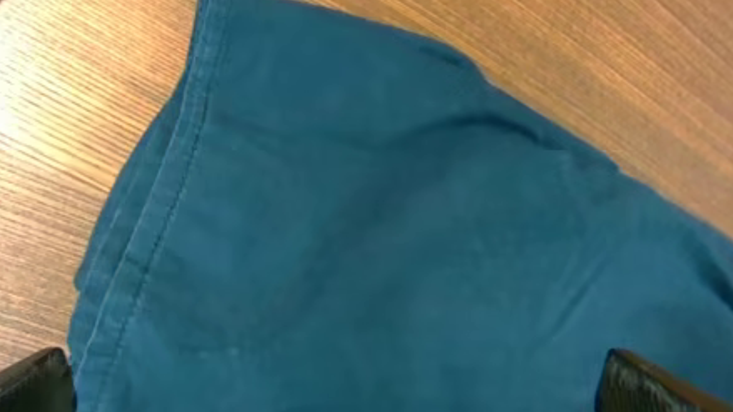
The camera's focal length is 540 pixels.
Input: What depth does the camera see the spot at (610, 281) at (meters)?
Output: The camera is 0.351 m from the spot at (610, 281).
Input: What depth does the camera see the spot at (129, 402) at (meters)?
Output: The camera is 0.241 m from the spot at (129, 402).
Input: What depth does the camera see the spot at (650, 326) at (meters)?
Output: The camera is 0.366 m from the spot at (650, 326).
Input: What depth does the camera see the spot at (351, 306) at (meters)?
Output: The camera is 0.287 m from the spot at (351, 306).
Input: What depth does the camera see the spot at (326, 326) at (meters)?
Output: The camera is 0.281 m from the spot at (326, 326).
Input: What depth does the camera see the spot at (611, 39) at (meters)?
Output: The camera is 0.377 m from the spot at (611, 39).
